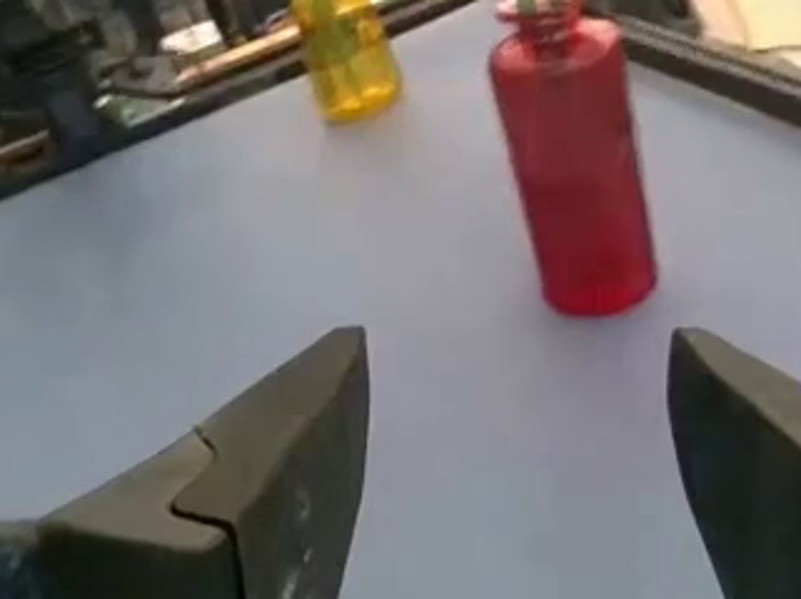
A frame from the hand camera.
width of the red vase at 562,88 (m) ... 0.05
